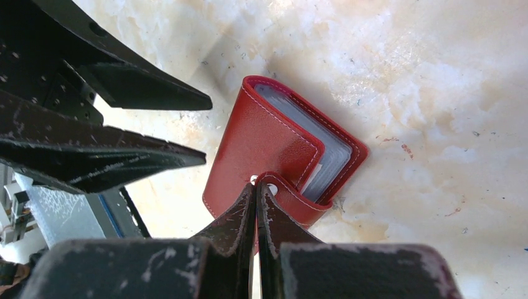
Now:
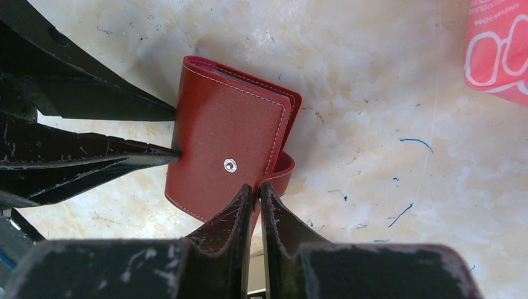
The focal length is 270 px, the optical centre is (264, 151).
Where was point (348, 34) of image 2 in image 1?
[449, 48]
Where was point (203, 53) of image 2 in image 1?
[280, 79]
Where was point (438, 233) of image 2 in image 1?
out of view
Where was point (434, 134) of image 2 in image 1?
out of view
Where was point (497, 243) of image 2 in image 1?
out of view
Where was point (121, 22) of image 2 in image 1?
[215, 53]
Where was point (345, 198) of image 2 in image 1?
hidden
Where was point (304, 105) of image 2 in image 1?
[387, 135]
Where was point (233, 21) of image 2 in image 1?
[311, 44]
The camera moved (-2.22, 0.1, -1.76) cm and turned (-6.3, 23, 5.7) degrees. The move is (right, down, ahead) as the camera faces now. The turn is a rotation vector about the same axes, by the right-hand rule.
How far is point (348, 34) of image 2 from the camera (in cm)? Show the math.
In image 1: (449, 48)
Lens distortion: small
Corrected for the turn = (449, 48) rotated by (6.3, -23, -5.7) degrees = (313, 21)
Parallax in x = 313 - 348 = -35 px
Pixels from centre = 313 - 264 = 49 px
Depth = (focal length * move right - pixels from centre * move ahead) / parallax = (270 * (-2.22) - 49 * (-1.76)) / (-35) = (-599.4 - (-86.24)) / (-35) = -513.16 / (-35) = 14.7 cm
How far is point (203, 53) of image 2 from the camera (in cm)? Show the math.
In image 1: (280, 79)
Lens distortion: small
Corrected for the turn = (280, 79) rotated by (6.3, -23, -5.7) degrees = (156, 44)
Parallax in x = 156 - 203 = -47 px
Pixels from centre = 156 - 264 = -108 px
Depth = (focal length * move right - pixels from centre * move ahead) / parallax = (270 * (-2.22) - (-108) * (-1.76)) / (-47) = (-599.4 - 190.08) / (-47) = -789.48 / (-47) = 16.8 cm
